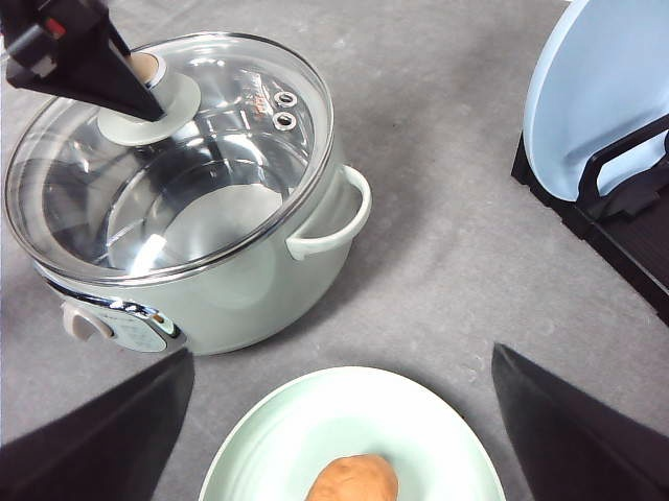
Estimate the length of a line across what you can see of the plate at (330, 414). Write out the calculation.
Physical size ~ 16.7 cm
Opposite edges: (230, 434), (474, 434)
Apparent size = 474 - 230 = 244 px
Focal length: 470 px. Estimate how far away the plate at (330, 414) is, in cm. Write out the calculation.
Distance = focal length * physical size / apparent size = 470 * 16.7 / 244 = 32.2 cm
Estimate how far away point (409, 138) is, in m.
0.505
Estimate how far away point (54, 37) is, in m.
0.238
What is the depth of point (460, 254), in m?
0.421
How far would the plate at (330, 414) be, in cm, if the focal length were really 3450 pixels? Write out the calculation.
Distance = focal length * physical size / apparent size = 3450 * 16.7 / 244 = 236.1 cm
